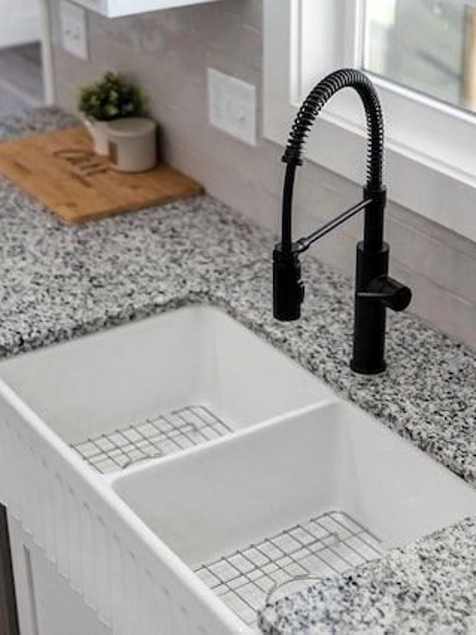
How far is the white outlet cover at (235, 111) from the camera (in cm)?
230.9
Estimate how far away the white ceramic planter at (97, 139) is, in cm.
259.4
